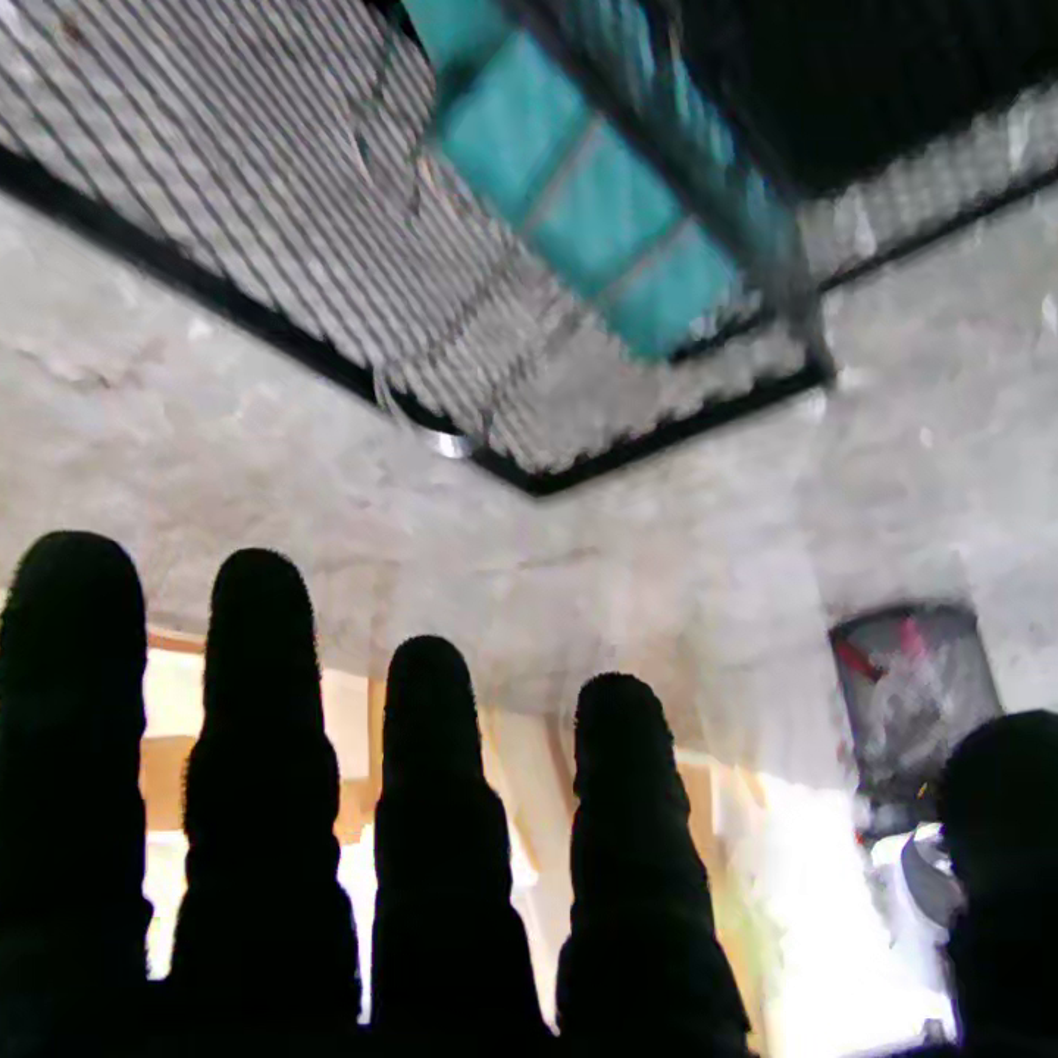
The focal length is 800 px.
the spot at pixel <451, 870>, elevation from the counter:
16 centimetres
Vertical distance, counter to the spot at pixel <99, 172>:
0 centimetres
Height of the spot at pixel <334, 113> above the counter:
0 centimetres
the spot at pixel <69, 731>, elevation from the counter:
14 centimetres
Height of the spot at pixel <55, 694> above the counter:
14 centimetres
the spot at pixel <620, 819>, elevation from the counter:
15 centimetres
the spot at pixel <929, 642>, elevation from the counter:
2 centimetres
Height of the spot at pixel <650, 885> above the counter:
16 centimetres
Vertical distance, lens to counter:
17 centimetres
